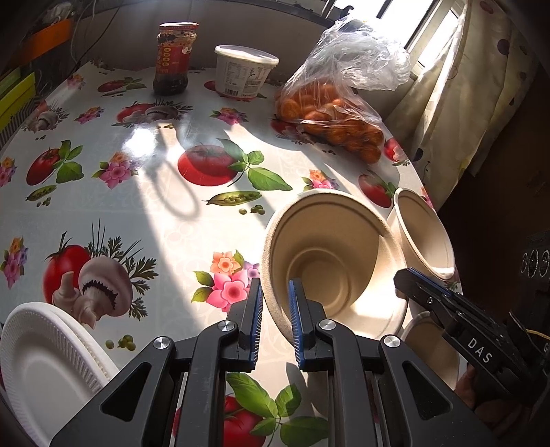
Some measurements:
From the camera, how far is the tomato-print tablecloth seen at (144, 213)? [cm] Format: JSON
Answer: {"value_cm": 16.5}
